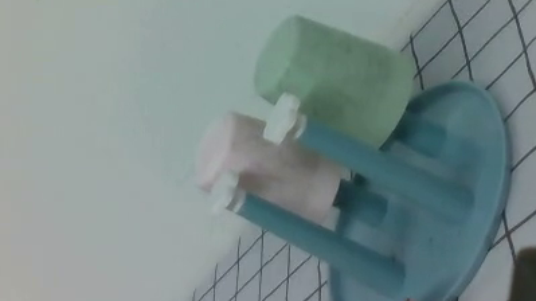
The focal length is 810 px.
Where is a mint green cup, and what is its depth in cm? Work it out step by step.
Location: (352, 85)
Edges: (263, 47), (404, 106)
Size in the image = √((404 − 263)² + (106 − 47)²) = 153 px
Physical size ≈ 8.1 cm
Depth = focal length × physical size ÷ size in the image = 810 × 8.1 ÷ 153 = 42.9 cm
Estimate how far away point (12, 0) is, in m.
0.542
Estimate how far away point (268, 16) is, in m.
0.543
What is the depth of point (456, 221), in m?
0.409
